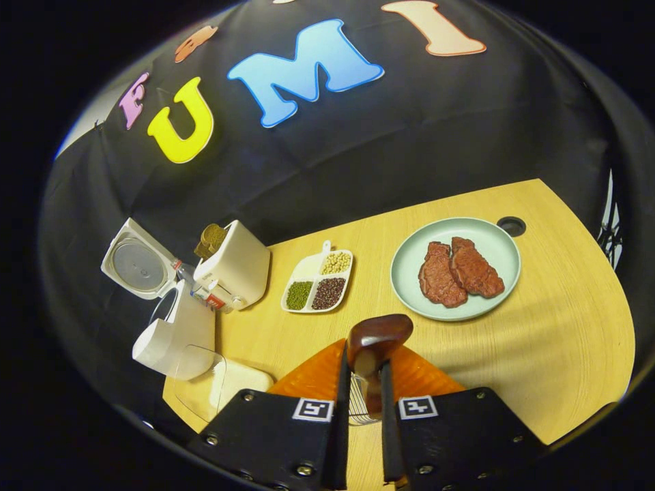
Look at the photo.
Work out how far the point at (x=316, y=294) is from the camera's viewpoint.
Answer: 42.4 centimeters.
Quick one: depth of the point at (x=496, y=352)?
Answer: 18.5 centimeters.
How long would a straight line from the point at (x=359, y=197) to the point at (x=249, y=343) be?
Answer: 51.1 centimeters.
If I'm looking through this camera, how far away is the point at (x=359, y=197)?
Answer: 59.3 centimeters.
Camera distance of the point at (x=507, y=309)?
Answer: 21.6 centimeters.
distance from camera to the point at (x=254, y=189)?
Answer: 65.6 centimeters.
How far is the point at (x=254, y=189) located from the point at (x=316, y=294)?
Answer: 44.3 centimeters.
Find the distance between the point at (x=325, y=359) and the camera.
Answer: 11.2 centimeters.
